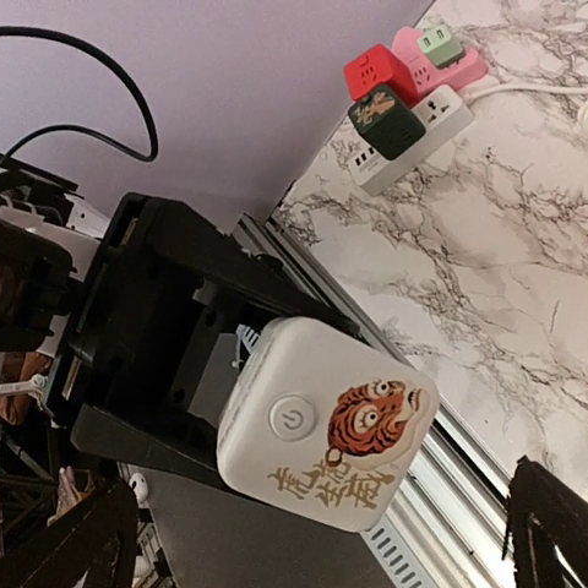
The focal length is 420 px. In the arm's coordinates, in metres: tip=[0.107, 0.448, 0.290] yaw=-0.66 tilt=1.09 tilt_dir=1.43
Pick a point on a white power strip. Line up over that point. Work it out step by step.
White power strip: at (442, 113)
Spot straight below the gripper: (397, 495)
Offset right in the picture ~ -0.030 m (measured in the arm's xy plane; from this camera angle, the point appears right of the landing spot)
Offset up in the picture ~ 0.360 m
Picture right, in the arm's axes = (cos(yaw), sin(yaw)) = (cos(-0.66), sin(-0.66)) = (0.790, -0.613)
Picture up, in the arm's axes = (-sin(yaw), cos(yaw)) = (0.613, 0.790)
Move = offset right * picture right + offset up * picture up = -0.030 * (0.790, -0.613) + 0.360 * (0.613, 0.790) = (0.197, 0.303) m
Target = tip + move = (0.107, 0.448) + (0.197, 0.303) = (0.304, 0.751) m
Distance to move = sqrt(0.197**2 + 0.303**2) = 0.361 m
Already lined up (within 0.02 m)? 0.361 >= 0.02, so no
